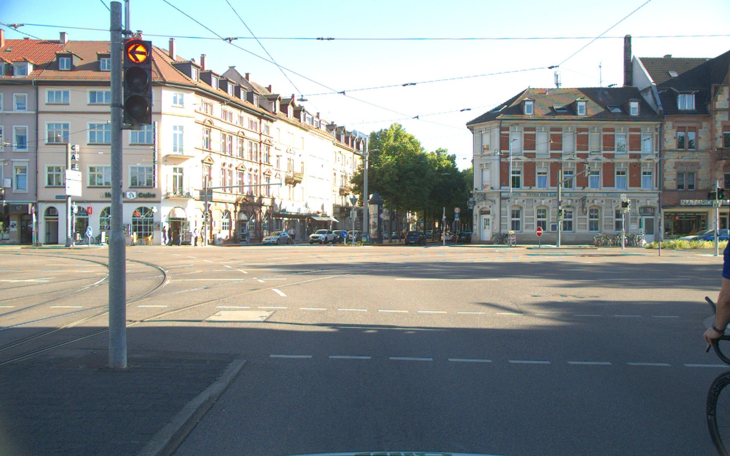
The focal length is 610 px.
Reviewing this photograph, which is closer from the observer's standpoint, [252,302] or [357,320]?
[357,320]

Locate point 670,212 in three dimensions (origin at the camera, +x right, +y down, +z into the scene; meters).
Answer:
(30.96, -1.11, 63.46)

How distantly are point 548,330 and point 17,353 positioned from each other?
6.93 metres

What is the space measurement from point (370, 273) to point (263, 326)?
969 cm

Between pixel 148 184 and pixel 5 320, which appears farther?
pixel 148 184

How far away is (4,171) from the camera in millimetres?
56866

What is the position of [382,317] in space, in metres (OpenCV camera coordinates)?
(0.19, 1.43, 9.96)

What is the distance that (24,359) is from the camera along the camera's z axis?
6.51 metres

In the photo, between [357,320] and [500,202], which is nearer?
[357,320]

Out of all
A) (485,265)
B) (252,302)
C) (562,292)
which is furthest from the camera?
(485,265)

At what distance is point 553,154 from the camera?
58.0 m

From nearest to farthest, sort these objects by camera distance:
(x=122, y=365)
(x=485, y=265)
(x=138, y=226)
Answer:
(x=122, y=365) → (x=485, y=265) → (x=138, y=226)

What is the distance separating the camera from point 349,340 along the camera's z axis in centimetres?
796

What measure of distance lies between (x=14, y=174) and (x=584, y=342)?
60.8m

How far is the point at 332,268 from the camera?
20.3 meters

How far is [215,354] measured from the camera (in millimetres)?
6928

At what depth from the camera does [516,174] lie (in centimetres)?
5811

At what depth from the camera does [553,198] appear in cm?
5801

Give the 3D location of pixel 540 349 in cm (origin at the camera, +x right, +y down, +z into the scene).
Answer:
(213, 149, 772)

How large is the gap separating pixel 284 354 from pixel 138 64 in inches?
134

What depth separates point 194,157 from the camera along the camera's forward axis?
5888 centimetres

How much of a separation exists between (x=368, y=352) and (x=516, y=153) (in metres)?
52.8

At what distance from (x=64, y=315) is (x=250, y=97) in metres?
67.8
